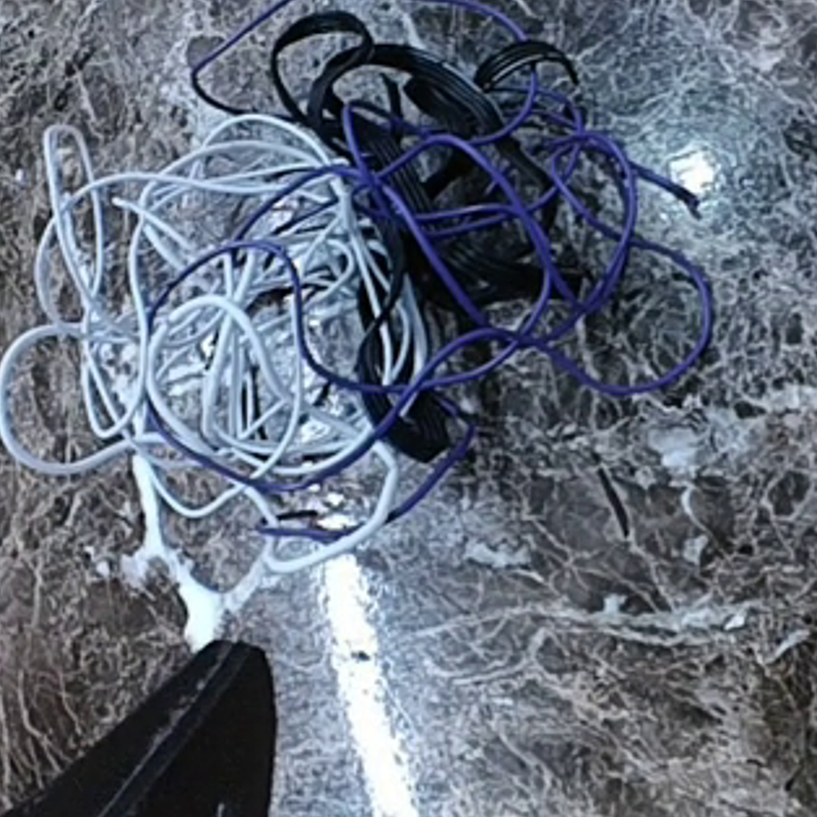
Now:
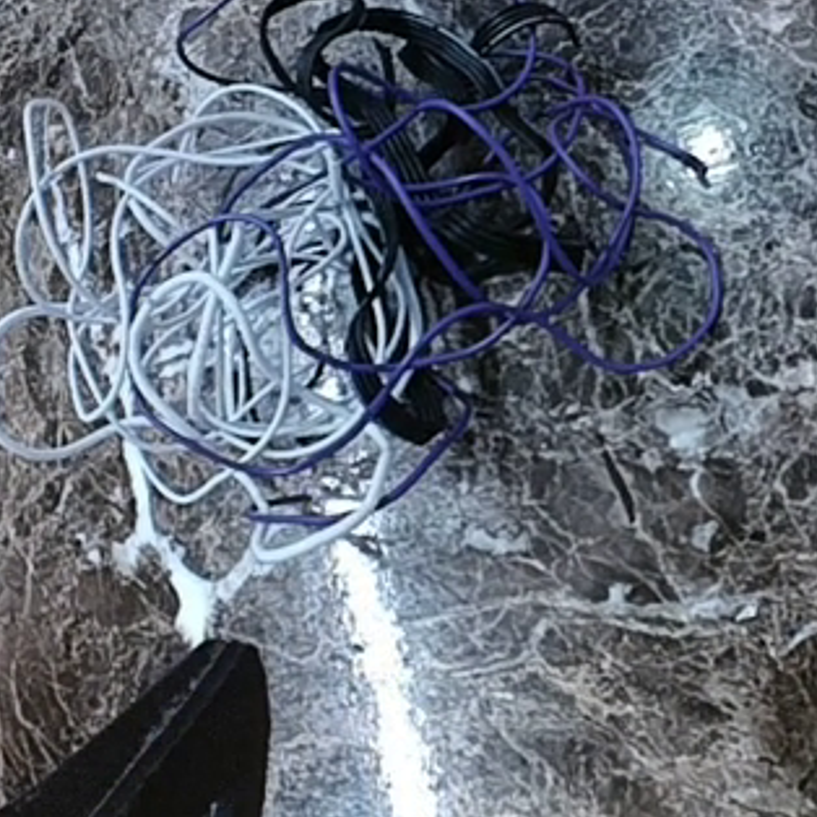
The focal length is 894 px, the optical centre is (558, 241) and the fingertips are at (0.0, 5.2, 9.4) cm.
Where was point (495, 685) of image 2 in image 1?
[495, 691]
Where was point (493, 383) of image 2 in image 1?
[493, 404]
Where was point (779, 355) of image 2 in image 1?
[766, 378]
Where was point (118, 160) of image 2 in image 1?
[130, 184]
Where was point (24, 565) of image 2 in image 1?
[33, 577]
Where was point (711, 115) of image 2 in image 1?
[703, 150]
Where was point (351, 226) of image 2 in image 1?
[359, 253]
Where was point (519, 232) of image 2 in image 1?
[519, 261]
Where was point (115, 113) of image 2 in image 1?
[123, 137]
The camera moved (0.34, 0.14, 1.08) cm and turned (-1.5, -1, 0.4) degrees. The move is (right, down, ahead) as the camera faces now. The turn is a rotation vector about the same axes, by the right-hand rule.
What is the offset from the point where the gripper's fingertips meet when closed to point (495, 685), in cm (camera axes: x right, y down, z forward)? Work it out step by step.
Same point in image 1: (495, 691)
Lens distortion: too large to triangulate
Depth by eye ≈ 18.0 cm
Right of the camera ≈ -1.4 cm
Down from the camera ≈ 9.8 cm
From the fingertips = (right, down, depth) - fingertips = (-1.4, 9.8, 18.0) - (0.0, 5.2, 9.4) = (-1.4, 4.6, 8.6) cm
Is that point where the fingertips would close? no
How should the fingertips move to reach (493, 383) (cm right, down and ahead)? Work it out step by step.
Same point in image 1: (493, 404)
Lens distortion: small
Corrected for the turn = (493, 404) rotated by (1.5, 1, -0.4) degrees = (510, 380)
Shift in x = 510 - 493 = 17 px
Pixels from centre = 510 - 558 = -48 px
Depth = (focal length * move right - pixels from centre * move ahead) / shift = (894 * 0.34 - (-48) * 1.08) / 17 = (303.96 - (-51.84)) / 17 = 355.8 / 17 = 20.9 cm
Right of the camera = (x - centre x) * depth / focal length = (493 - 558) * 20.9 / 894 = -1.5 cm
Down from the camera = (y - centre y) * depth / focal length = (383 - 241) * 20.9 / 894 = 3.3 cm
From the fingertips = (right, down, depth) - fingertips = (-1.5, 3.3, 20.9) - (0.0, 5.2, 9.4) = (-1.5, -1.9, 11.5) cm
Is that point where the fingertips would close? no
